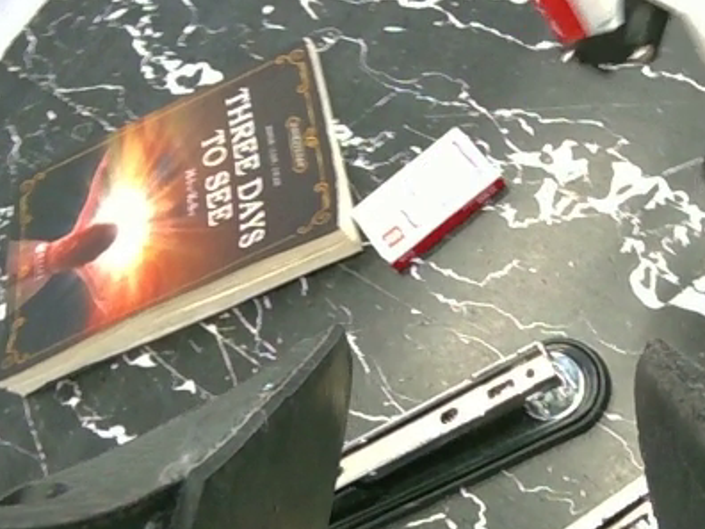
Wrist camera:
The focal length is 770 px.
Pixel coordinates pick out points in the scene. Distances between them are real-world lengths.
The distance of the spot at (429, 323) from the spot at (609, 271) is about 9 centimeters.
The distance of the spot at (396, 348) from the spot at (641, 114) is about 16 centimeters.
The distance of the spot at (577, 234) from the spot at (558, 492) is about 12 centimeters.
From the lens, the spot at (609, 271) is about 33 centimeters away.
